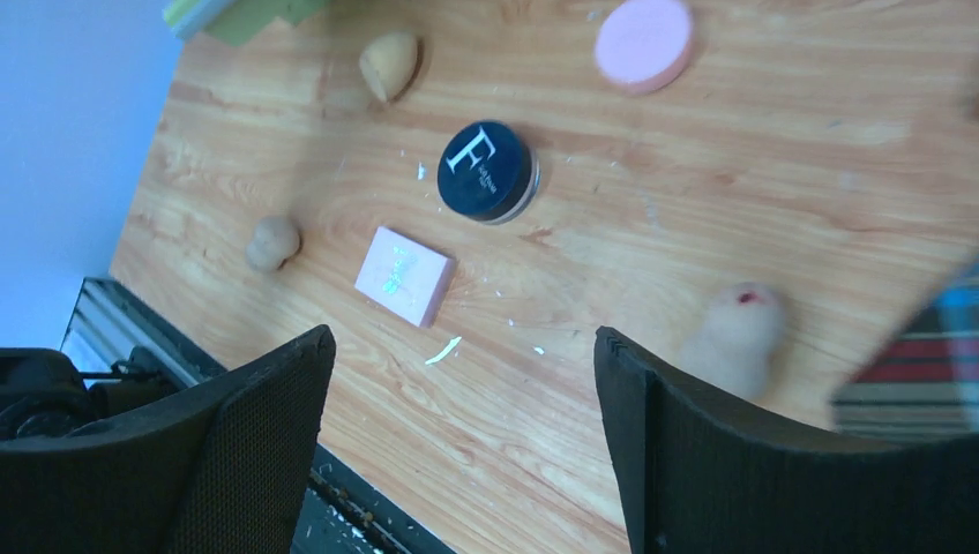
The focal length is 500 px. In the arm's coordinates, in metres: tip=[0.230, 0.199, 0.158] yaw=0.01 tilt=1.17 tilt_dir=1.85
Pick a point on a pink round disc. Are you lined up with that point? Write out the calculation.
Pink round disc: at (647, 29)
Where the gripper would land, going straight down: (619, 361)
Gap right in the picture ≈ 0.033 m
Gap up in the picture ≈ 0.184 m
Picture right, in the arm's axes = (cos(yaw), sin(yaw)) = (cos(0.01), sin(0.01)) = (1.000, 0.010)
Picture up, in the arm's axes = (-sin(yaw), cos(yaw)) = (-0.010, 1.000)
Move = gap right * picture right + gap up * picture up = 0.033 * (1.000, 0.010) + 0.184 * (-0.010, 1.000) = (0.031, 0.184) m
New position = tip + move = (0.230, 0.199) + (0.031, 0.184) = (0.261, 0.383) m
Distance to move = sqrt(0.031^2 + 0.184^2) = 0.187 m
Lined up (within 0.02 m)? 0.187 >= 0.02, so no
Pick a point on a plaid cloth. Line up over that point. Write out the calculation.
Plaid cloth: at (909, 398)
Where the gripper would land, going straight down: (619, 361)
Gap right in the picture ≈ 0.120 m
Gap up in the picture ≈ -0.018 m
Picture right, in the arm's axes = (cos(yaw), sin(yaw)) = (cos(0.01), sin(0.01)) = (1.000, 0.010)
Picture up, in the arm's axes = (-sin(yaw), cos(yaw)) = (-0.010, 1.000)
Move = gap right * picture right + gap up * picture up = 0.120 * (1.000, 0.010) + (-0.018) * (-0.010, 1.000) = (0.120, -0.017) m
New position = tip + move = (0.230, 0.199) + (0.120, -0.017) = (0.350, 0.182) m
Distance to move = sqrt(0.120^2 + (-0.017)^2) = 0.121 m
Lined up before the move (within 0.02 m)? 0.121 >= 0.02, so no
